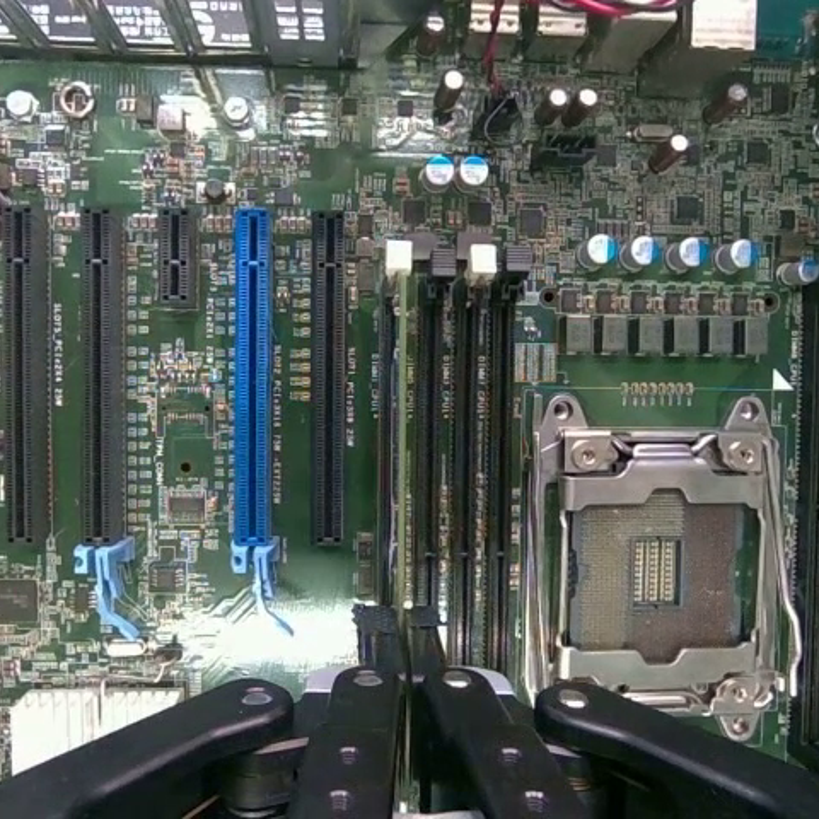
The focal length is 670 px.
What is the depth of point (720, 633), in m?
0.196
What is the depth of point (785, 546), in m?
0.197
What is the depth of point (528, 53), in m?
0.185
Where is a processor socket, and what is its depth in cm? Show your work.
Location: (662, 572)
Edge pixels: (528, 564), (778, 569)
Span in the image = sqrt((778 - 528)^2 + (569 - 564)^2) = 250 px
Actual span ≈ 7.6 cm
Depth = focal length * actual span / span in the image = 670 * 7.6 / 250 = 20.4 cm
